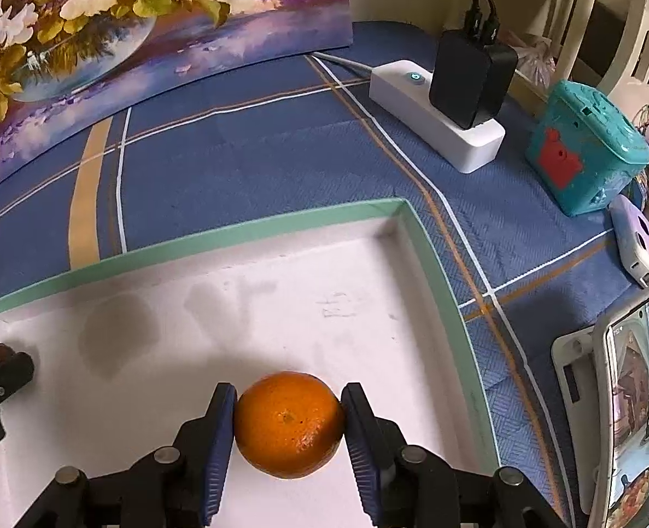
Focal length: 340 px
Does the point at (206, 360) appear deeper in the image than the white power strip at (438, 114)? No.
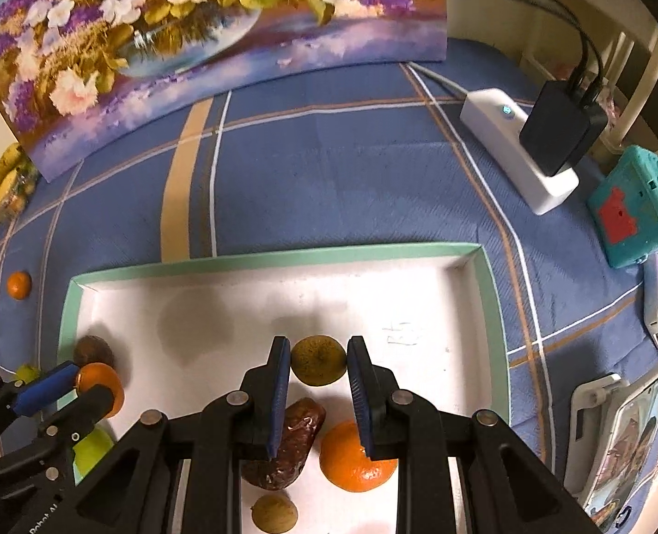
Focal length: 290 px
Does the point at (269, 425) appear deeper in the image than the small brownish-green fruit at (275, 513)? No.
